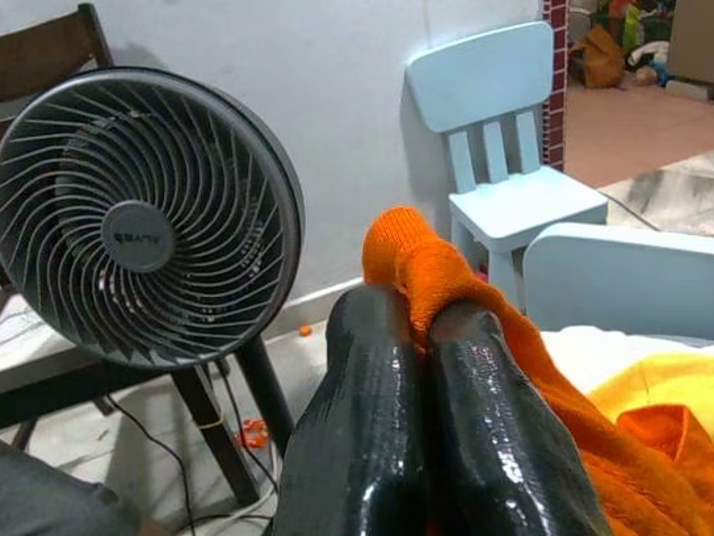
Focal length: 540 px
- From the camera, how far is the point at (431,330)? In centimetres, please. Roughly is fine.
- Estimated at 8 centimetres.
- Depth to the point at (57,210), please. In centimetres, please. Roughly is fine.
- Somewhere near 48 centimetres.
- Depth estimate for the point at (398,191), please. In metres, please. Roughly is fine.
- 1.41 metres, roughly.
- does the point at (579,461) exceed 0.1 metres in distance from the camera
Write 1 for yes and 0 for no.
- 0
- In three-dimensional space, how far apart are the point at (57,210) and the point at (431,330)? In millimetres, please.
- About 484 millimetres.
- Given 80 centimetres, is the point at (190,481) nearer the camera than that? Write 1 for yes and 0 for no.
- 0
